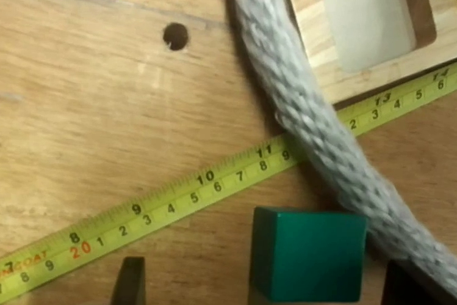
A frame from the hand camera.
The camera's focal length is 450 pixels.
Q1. Is the list [the green block at pixel [306, 243], the extended tape measure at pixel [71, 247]] already sorted by image x from largest to smallest, with x growing rightward?
A1. yes

Q2. If I drag the extended tape measure straight toward the green block at pixel [306, 243], which way does it move in the image, right or left?
A2. right

